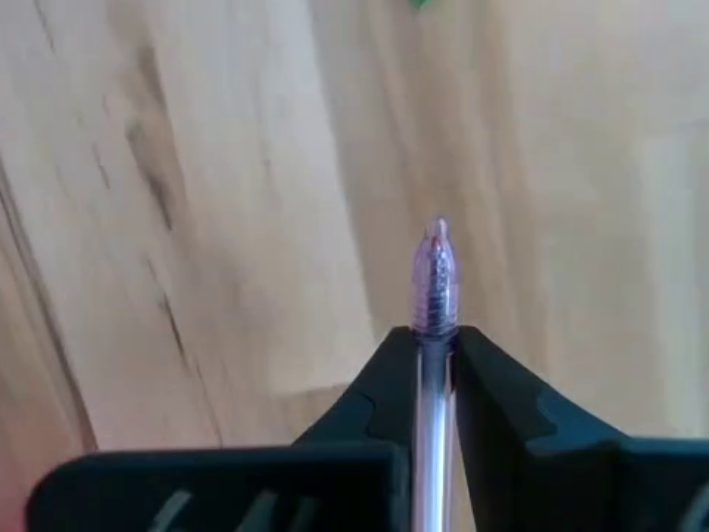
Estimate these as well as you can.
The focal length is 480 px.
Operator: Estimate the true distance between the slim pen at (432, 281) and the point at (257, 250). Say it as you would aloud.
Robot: six centimetres
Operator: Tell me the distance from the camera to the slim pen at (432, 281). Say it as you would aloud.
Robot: ten centimetres
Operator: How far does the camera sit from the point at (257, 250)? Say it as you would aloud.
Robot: fourteen centimetres
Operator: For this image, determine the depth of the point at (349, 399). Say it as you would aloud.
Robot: seven centimetres
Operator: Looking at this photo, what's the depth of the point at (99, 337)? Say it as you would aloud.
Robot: fifteen centimetres
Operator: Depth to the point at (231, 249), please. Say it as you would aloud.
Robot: fourteen centimetres
